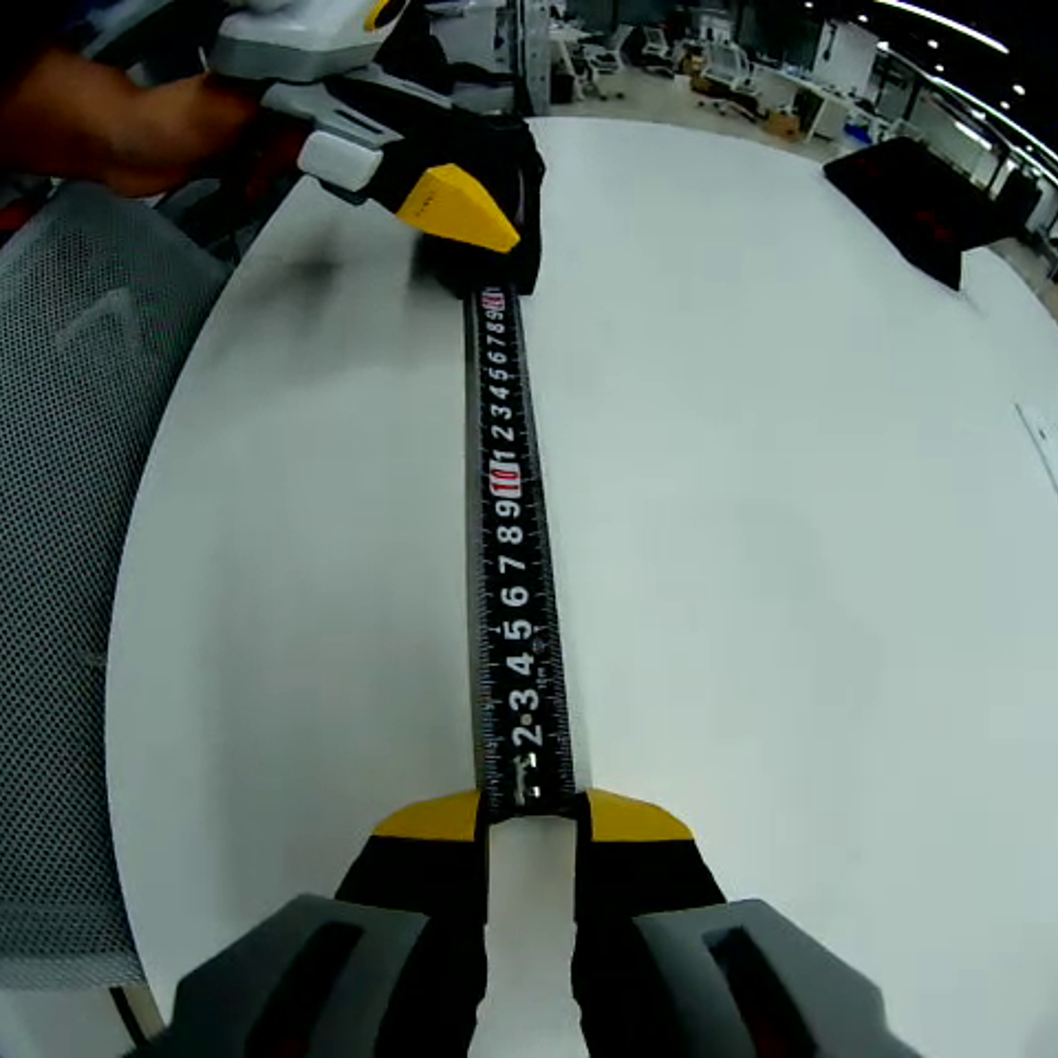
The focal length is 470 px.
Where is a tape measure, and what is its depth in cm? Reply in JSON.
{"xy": [516, 651], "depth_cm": 12.3}
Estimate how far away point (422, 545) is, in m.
0.154
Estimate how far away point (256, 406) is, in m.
0.183
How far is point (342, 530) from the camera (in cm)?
15.7
